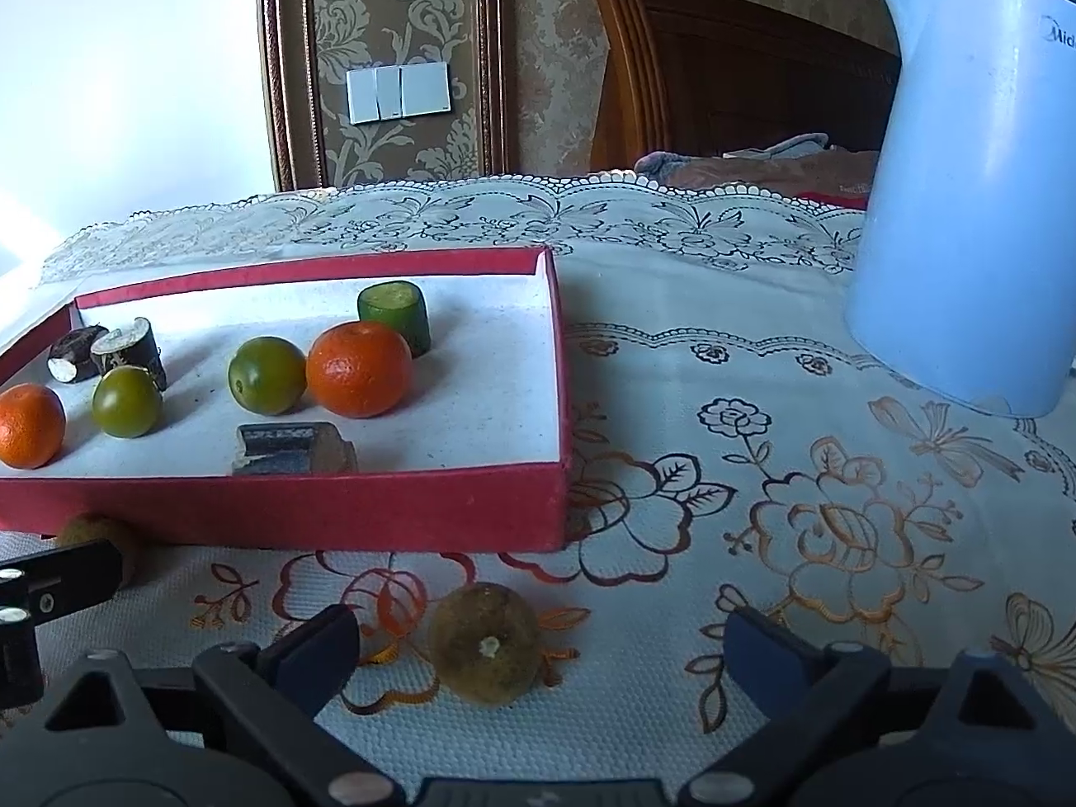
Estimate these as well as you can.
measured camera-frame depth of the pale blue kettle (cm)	23.1
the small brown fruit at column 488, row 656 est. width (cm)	2.6
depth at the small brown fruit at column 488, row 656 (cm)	13.3
